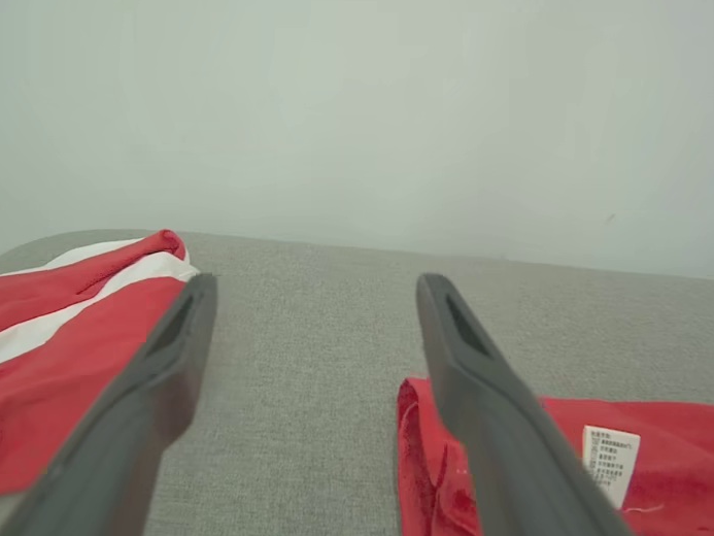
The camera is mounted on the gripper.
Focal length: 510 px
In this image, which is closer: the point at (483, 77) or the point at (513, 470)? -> The point at (513, 470).
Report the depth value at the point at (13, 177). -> 21.7 in.
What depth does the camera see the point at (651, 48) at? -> 21.0 in.
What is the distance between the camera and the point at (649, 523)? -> 8.7 in.
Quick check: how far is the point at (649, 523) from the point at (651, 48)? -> 19.4 in.
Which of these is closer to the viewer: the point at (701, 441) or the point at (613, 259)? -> The point at (701, 441).
